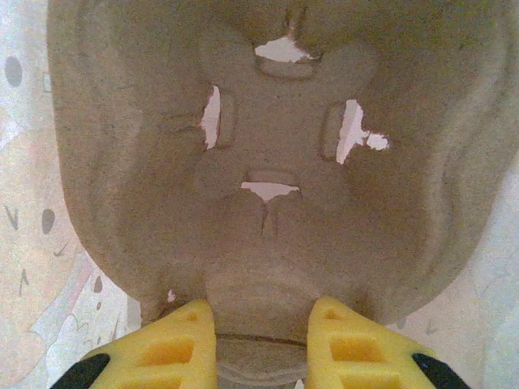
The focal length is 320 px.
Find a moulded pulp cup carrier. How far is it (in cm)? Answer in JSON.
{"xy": [276, 162], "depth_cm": 11.2}
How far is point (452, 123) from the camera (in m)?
0.073
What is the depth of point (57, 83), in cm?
6.7
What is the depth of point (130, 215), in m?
0.084
